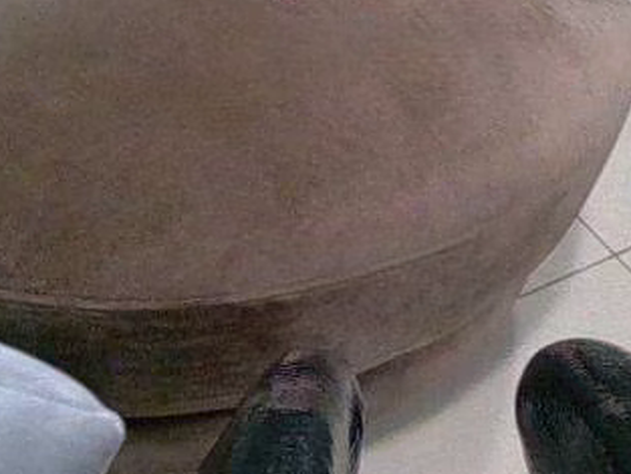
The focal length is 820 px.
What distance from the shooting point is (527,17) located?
679 mm

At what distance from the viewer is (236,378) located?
589mm

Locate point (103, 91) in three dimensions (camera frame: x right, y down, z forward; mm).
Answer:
(-136, -93, 555)

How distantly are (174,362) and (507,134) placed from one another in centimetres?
28.8

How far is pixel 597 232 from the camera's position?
1.076 meters

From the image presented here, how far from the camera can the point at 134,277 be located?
502mm

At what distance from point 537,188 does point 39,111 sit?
35.1 cm

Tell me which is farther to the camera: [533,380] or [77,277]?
[77,277]

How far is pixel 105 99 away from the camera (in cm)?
55.1

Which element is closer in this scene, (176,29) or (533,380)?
(533,380)

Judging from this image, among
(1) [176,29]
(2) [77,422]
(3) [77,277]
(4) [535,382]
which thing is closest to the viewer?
(4) [535,382]

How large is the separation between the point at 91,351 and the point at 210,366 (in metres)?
0.081

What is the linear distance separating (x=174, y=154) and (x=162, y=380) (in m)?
0.157

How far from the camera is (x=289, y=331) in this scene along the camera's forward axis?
561mm

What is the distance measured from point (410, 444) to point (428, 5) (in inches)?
17.22

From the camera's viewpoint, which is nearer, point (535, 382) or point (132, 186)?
point (535, 382)

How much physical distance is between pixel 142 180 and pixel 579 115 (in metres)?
0.344

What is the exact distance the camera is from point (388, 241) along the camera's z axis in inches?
21.67

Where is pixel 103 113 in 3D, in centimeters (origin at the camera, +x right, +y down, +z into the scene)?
(-13.4, -7.7, 54.4)

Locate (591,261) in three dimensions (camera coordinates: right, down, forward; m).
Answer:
(0.358, 0.032, 1.040)

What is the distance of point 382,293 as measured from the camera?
57.3 centimetres

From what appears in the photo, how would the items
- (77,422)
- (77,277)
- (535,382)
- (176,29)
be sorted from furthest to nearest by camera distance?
(176,29) > (77,277) > (77,422) > (535,382)

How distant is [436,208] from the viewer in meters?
0.565
